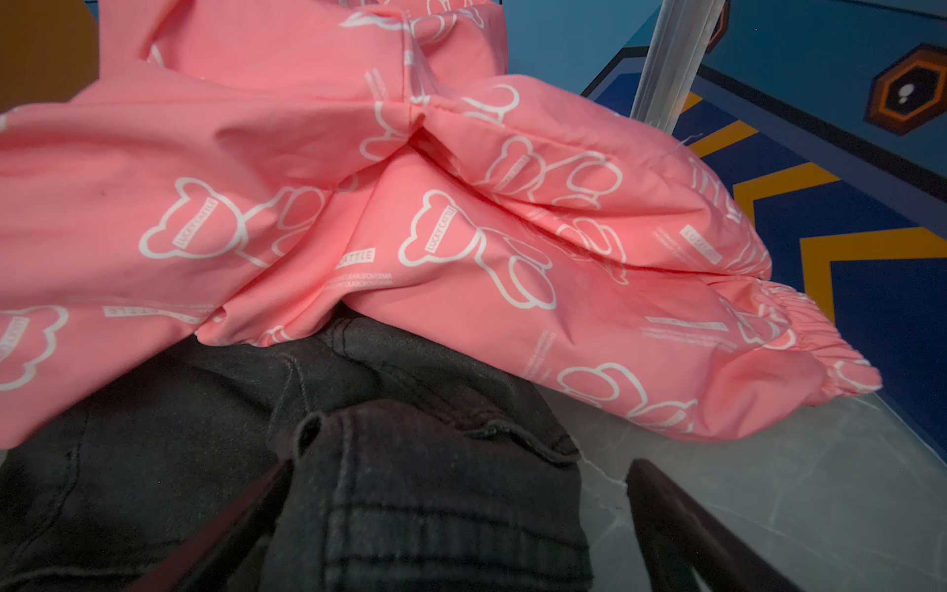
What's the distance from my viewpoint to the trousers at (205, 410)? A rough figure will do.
Approx. 159 mm.
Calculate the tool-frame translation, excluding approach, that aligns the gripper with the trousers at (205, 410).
Left by 122 mm, then down by 34 mm.
